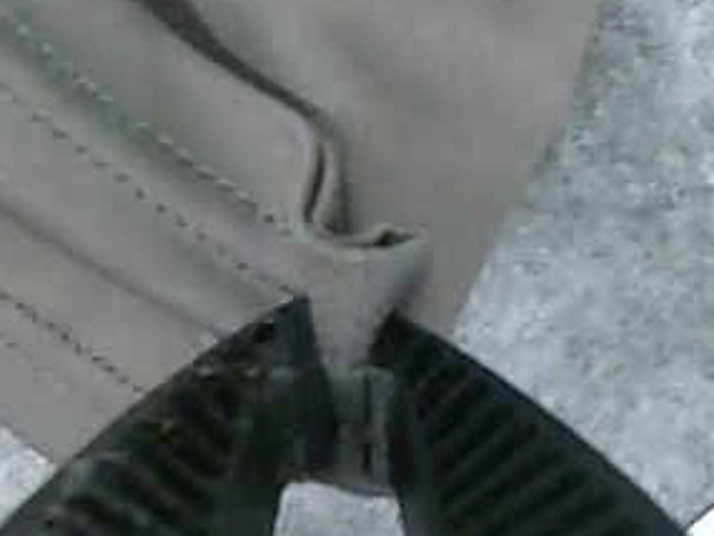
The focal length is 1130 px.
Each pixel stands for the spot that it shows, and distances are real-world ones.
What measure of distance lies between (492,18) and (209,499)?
0.261 ft

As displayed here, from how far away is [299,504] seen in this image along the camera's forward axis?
19.7 centimetres

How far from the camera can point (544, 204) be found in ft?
0.570

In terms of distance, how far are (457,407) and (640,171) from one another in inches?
2.73

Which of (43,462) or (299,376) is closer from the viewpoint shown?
(299,376)

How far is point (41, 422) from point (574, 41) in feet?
0.321

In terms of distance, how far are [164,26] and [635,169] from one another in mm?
73

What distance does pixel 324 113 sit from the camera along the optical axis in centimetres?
15.8

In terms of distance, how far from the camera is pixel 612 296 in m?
0.180

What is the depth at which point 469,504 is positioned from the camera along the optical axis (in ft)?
0.338

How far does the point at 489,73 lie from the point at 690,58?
0.106ft

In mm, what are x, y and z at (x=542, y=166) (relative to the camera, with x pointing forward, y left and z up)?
(171, -28, 15)

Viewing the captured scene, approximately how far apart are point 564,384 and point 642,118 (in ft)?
0.152

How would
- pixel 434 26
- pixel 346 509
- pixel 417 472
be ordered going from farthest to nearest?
pixel 346 509 → pixel 434 26 → pixel 417 472

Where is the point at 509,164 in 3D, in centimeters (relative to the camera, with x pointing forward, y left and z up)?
(16.1, -2.2, 1.5)

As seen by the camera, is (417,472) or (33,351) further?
(33,351)

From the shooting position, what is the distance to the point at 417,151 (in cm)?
16.0

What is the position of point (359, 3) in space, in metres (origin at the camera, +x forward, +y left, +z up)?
(0.152, 0.000, 0.036)

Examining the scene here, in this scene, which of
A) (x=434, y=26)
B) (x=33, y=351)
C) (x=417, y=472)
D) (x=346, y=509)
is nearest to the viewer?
(x=417, y=472)

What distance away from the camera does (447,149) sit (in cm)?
16.0

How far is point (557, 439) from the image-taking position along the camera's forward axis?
110mm

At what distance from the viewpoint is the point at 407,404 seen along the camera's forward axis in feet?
0.394
